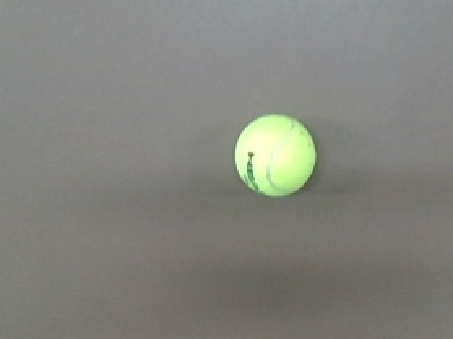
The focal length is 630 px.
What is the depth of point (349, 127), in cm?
53.9
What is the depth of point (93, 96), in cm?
55.3
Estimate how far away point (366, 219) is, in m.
0.552
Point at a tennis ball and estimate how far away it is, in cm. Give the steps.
Pixel: (275, 145)
Endpoints: (276, 114), (276, 197)
Size in the image = 197 - 114 = 83 px
Physical size ~ 6.7 cm
Depth = focal length * physical size / size in the image = 630 * 6.7 / 83 = 50.9 cm
